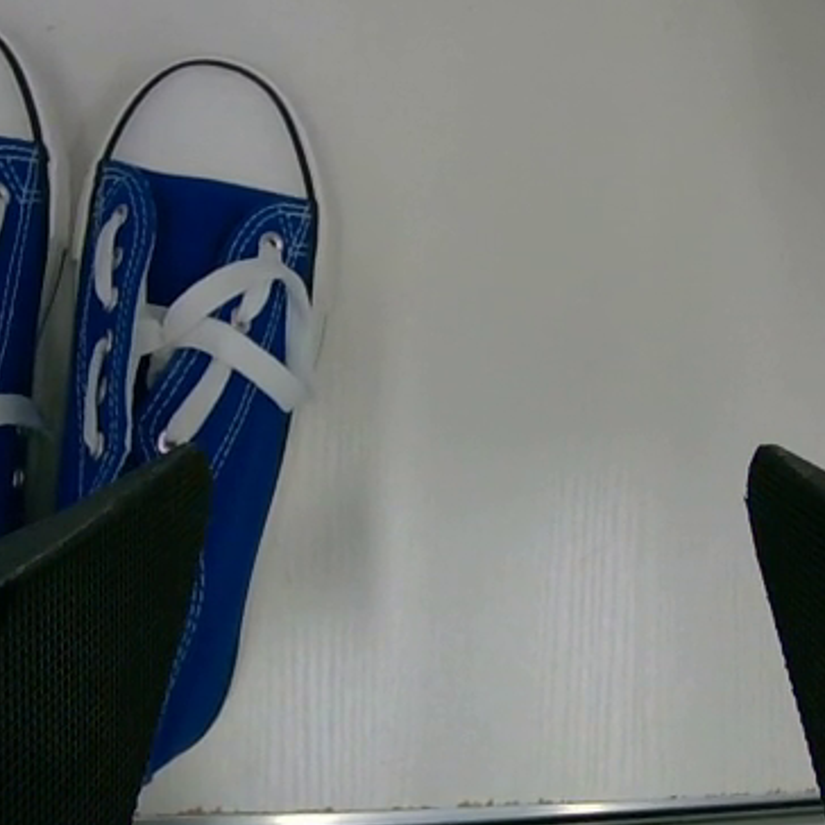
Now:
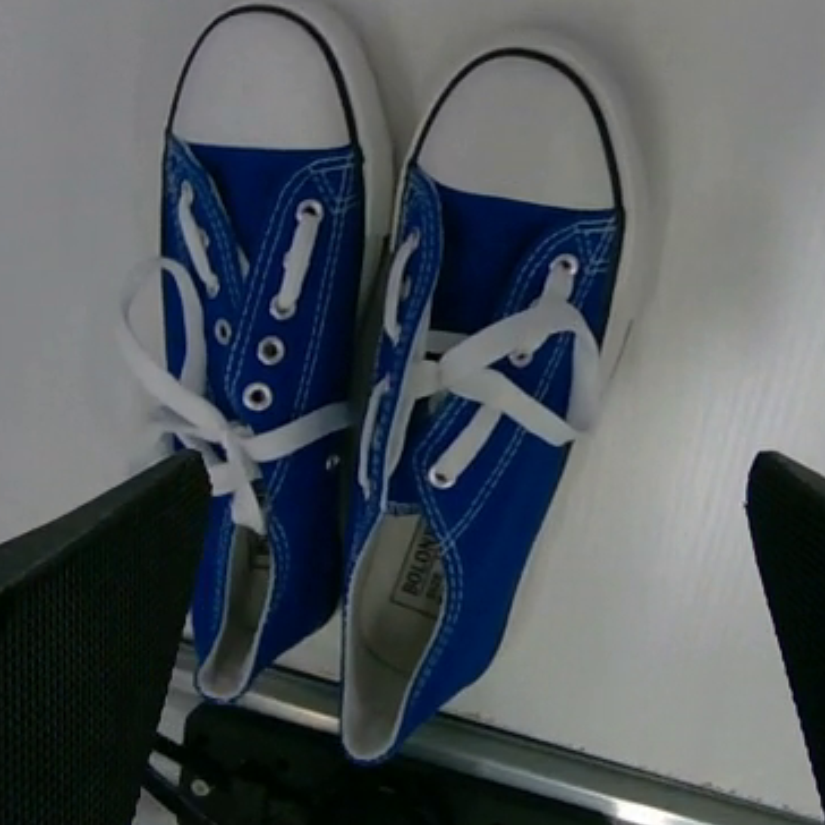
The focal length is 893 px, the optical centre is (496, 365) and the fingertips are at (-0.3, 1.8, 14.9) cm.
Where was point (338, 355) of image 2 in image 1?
[26, 348]
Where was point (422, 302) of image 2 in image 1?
[139, 269]
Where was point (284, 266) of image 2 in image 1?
out of view
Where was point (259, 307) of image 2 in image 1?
out of view
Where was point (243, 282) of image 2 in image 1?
out of view
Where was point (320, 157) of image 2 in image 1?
[5, 144]
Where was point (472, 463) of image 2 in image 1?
[204, 426]
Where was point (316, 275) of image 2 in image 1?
[3, 258]
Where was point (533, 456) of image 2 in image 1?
[262, 422]
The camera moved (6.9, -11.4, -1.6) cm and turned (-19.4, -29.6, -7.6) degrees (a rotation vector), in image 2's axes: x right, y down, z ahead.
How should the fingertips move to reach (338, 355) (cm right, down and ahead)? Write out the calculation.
Match in image 1: (26, 348)
Lens distortion: small
Corrected for the turn = (26, 348) rotated by (19.4, 29.6, 7.6) degrees = (540, 16)
Parallax in y = 16 - 355 = -339 px
Pixels from centre = 16 - 365 = -349 px
Depth = (focal length * move down - pixels from centre * move ahead) / parallax = (893 * (-11.4) - (-349) * (-1.6)) / (-339) = (-10180.2 - 558.4) / (-339) = -10738.6 / (-339) = 31.7 cm
Right of the camera = (x - centre x) * depth / focal length = (338 - 496) * 31.7 / 893 = -5.6 cm
Down from the camera = (y - centre y) * depth / focal length = (355 - 365) * 31.7 / 893 = -0.4 cm
From the fingertips = (right, down, depth) - fingertips = (-5.6, -0.4, 31.7) - (-0.3, 1.8, 14.9) = (-5.3, -2.2, 16.8) cm
Between the fingers? no
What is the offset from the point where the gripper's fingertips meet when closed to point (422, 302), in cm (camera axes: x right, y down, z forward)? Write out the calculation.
Match in image 1: (139, 269)
Lens distortion: small
Corrected for the turn = (139, 269) rotated by (19.4, 29.6, 7.6) degrees = (648, -69)
Parallax in y = -69 - 302 = -371 px
Pixels from centre = -69 - 365 = -434 px
Depth = (focal length * move down - pixels from centre * move ahead) / parallax = (893 * (-11.4) - (-434) * (-1.6)) / (-371) = (-10180.2 - 694.4) / (-371) = -10874.6 / (-371) = 29.3 cm
Right of the camera = (x - centre x) * depth / focal length = (422 - 496) * 29.3 / 893 = -2.4 cm
Down from the camera = (y - centre y) * depth / focal length = (302 - 365) * 29.3 / 893 = -2.1 cm
From the fingertips = (right, down, depth) - fingertips = (-2.4, -2.1, 29.3) - (-0.3, 1.8, 14.9) = (-2.1, -3.9, 14.4) cm
Between the fingers? no
